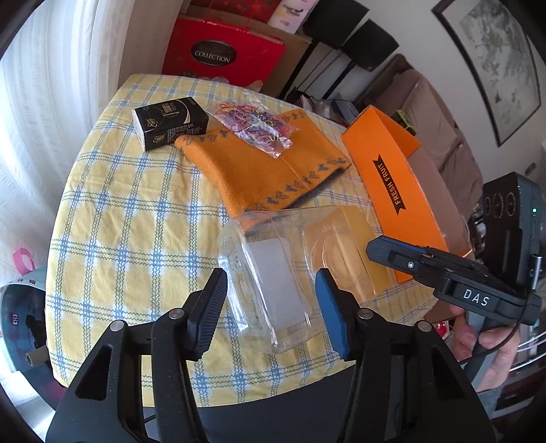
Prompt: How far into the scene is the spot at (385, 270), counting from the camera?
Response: ~16.2 centimetres.

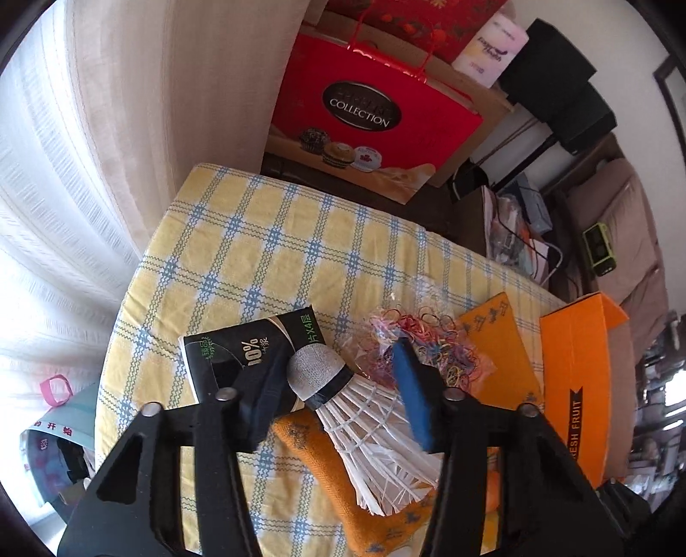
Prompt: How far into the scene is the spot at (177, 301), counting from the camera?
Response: ~13.7 centimetres.

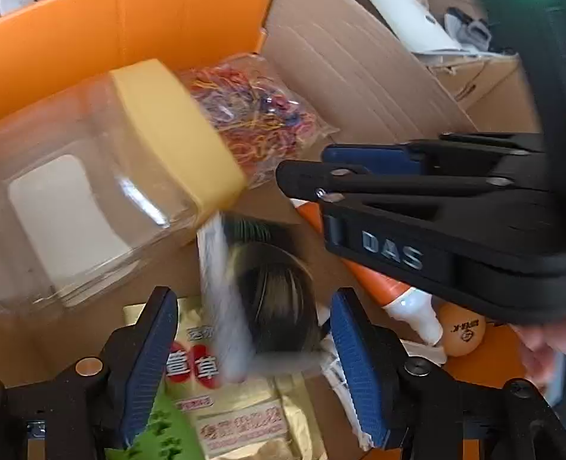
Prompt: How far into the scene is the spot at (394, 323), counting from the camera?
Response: ~22.8 centimetres.

